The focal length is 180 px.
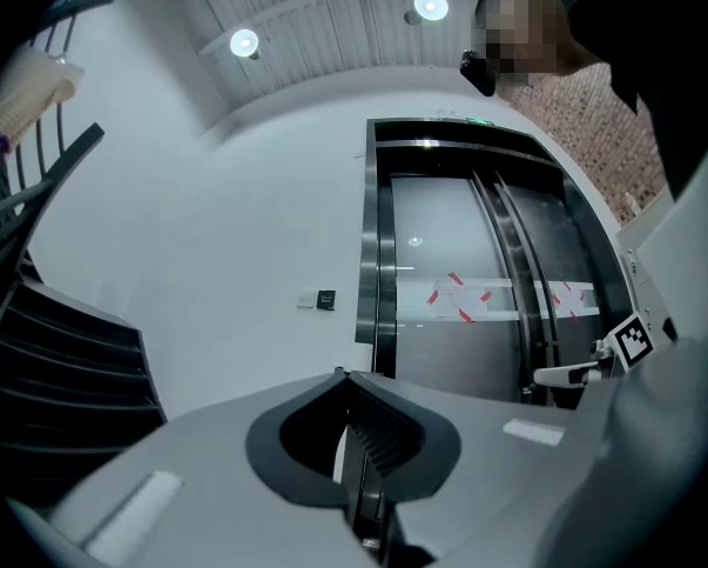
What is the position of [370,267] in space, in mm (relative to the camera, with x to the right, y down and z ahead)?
(75, -75, 799)

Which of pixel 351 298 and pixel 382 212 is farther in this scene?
pixel 382 212

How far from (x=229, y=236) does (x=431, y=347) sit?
1524 millimetres

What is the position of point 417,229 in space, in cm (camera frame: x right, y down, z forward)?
(41.5, -35.2, 110.0)

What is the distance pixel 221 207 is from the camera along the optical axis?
52.88 inches

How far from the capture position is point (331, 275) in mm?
866

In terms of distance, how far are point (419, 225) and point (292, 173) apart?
1.119 m

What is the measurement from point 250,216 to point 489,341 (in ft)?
5.711

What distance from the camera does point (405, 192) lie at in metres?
1.246

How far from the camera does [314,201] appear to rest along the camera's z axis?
110.7cm

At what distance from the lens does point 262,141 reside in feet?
6.111

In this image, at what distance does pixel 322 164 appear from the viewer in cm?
129.3

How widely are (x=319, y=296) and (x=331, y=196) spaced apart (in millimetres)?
695

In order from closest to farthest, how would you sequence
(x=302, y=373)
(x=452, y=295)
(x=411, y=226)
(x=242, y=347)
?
(x=302, y=373)
(x=242, y=347)
(x=452, y=295)
(x=411, y=226)

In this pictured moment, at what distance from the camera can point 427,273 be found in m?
0.978

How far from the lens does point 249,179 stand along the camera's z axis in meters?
1.445

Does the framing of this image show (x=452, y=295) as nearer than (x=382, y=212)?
Yes

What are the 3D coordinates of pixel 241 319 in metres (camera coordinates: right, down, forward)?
(-0.617, 0.195, 0.857)

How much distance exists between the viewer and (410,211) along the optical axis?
116.8cm

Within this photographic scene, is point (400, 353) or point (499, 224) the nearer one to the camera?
point (400, 353)

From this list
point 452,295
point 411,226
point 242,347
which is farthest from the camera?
point 411,226

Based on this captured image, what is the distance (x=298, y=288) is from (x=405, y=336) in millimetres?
598

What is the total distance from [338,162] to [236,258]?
3.497 feet
